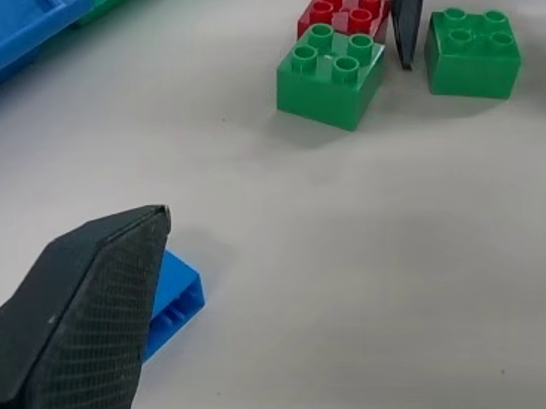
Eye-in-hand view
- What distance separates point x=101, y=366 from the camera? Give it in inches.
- 2.9 in.
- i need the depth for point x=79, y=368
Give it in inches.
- 2.7 in.
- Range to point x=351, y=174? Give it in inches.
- 8.1 in.
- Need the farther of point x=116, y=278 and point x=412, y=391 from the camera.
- Point x=412, y=391.
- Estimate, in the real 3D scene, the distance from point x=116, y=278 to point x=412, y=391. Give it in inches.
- 3.8 in.
